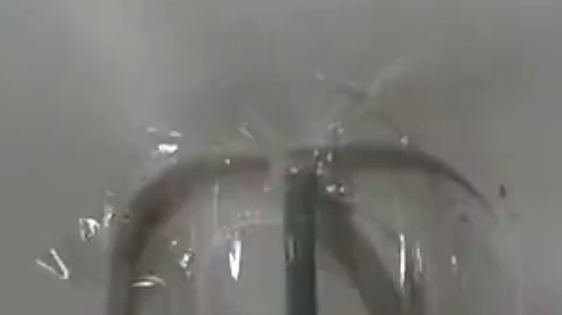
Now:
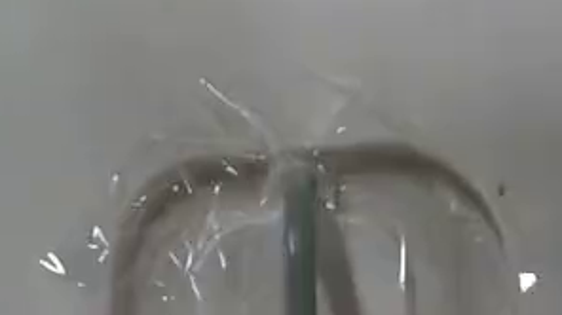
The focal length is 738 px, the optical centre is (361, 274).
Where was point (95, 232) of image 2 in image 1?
out of view
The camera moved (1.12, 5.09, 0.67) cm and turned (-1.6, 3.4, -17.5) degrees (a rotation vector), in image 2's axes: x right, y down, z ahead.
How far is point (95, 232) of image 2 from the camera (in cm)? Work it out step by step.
Match in image 1: out of view, so can't triangulate
Estimated depth ≈ 14.9 cm
